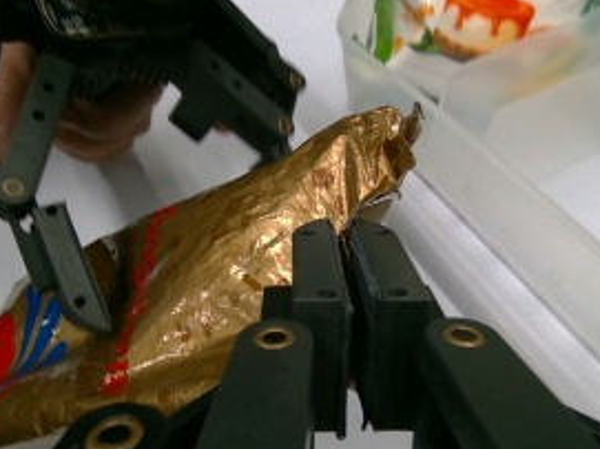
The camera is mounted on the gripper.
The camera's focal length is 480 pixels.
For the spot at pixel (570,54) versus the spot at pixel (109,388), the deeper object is the spot at pixel (570,54).
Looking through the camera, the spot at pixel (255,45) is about 7.1 in away.
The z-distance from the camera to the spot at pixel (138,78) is 6.6 in.
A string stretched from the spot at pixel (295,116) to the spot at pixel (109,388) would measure 7.8 in.
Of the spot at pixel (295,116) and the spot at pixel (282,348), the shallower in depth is the spot at pixel (282,348).
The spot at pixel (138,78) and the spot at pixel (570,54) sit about 7.1 in from each other.
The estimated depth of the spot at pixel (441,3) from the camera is 8.4 in.
